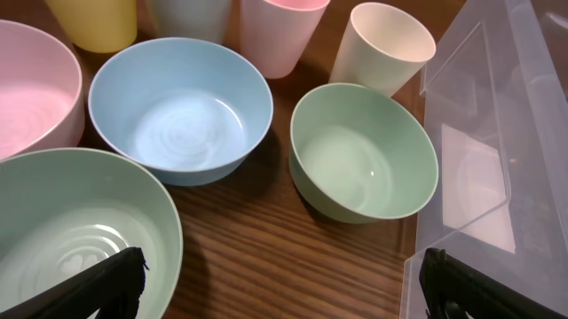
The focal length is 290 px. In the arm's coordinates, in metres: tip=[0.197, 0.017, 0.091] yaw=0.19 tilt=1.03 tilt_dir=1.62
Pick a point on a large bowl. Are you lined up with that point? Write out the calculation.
Large bowl: pixel (42, 112)
Going straight down, the gripper lands at: (243, 297)
Gap right in the image ~ -0.161 m
Gap up in the image ~ 0.120 m
Image right, in the arm's axes = (cos(yaw), sin(yaw)) = (cos(0.19), sin(0.19)) = (0.982, 0.189)
Image up, in the arm's axes = (-sin(yaw), cos(yaw)) = (-0.189, 0.982)
Move = gap right * image right + gap up * image up = -0.161 * (0.982, 0.189) + 0.120 * (-0.189, 0.982) = (-0.181, 0.087) m
Goal = tip + move = (0.197, 0.017) + (-0.181, 0.087) = (0.016, 0.104) m
Distance to move = sqrt((-0.181)**2 + 0.087**2) = 0.201 m
Lined up (within 0.02 m)? 0.201 >= 0.02, so no
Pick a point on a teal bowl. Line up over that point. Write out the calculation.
Teal bowl: pixel (364, 162)
Going straight down, the gripper lands at: (243, 297)
Gap right in the image ~ 0.100 m
Gap up in the image ~ 0.115 m
Image right, in the arm's axes = (cos(yaw), sin(yaw)) = (cos(0.19), sin(0.19)) = (0.982, 0.189)
Image up, in the arm's axes = (-sin(yaw), cos(yaw)) = (-0.189, 0.982)
Move = gap right * image right + gap up * image up = 0.100 * (0.982, 0.189) + 0.115 * (-0.189, 0.982) = (0.076, 0.132) m
Goal = tip + move = (0.197, 0.017) + (0.076, 0.132) = (0.273, 0.149) m
Distance to move = sqrt(0.076**2 + 0.132**2) = 0.152 m
Lined up already (within 0.02 m)? 0.152 >= 0.02, so no
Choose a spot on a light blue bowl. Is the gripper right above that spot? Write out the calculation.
Light blue bowl: pixel (180, 97)
Going straight down, the gripper lands at: (243, 297)
Gap right in the image ~ -0.069 m
Gap up in the image ~ 0.157 m
Image right, in the arm's axes = (cos(yaw), sin(yaw)) = (cos(0.19), sin(0.19)) = (0.982, 0.189)
Image up, in the arm's axes = (-sin(yaw), cos(yaw)) = (-0.189, 0.982)
Move = gap right * image right + gap up * image up = -0.069 * (0.982, 0.189) + 0.157 * (-0.189, 0.982) = (-0.097, 0.141) m
Goal = tip + move = (0.197, 0.017) + (-0.097, 0.141) = (0.100, 0.158) m
Distance to move = sqrt((-0.097)**2 + 0.141**2) = 0.171 m
Lined up (within 0.02 m)? 0.171 >= 0.02, so no
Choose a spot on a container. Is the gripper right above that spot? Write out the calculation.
Container: pixel (493, 216)
Going straight down, the gripper lands at: (243, 297)
Gap right in the image ~ 0.109 m
Gap up in the image ~ 0.030 m
Image right, in the arm's axes = (cos(yaw), sin(yaw)) = (cos(0.19), sin(0.19)) = (0.982, 0.189)
Image up, in the arm's axes = (-sin(yaw), cos(yaw)) = (-0.189, 0.982)
Move = gap right * image right + gap up * image up = 0.109 * (0.982, 0.189) + 0.030 * (-0.189, 0.982) = (0.101, 0.050) m
Goal = tip + move = (0.197, 0.017) + (0.101, 0.050) = (0.298, 0.067) m
Distance to move = sqrt(0.101**2 + 0.050**2) = 0.113 m
Lined up (within 0.02 m)? 0.113 >= 0.02, so no
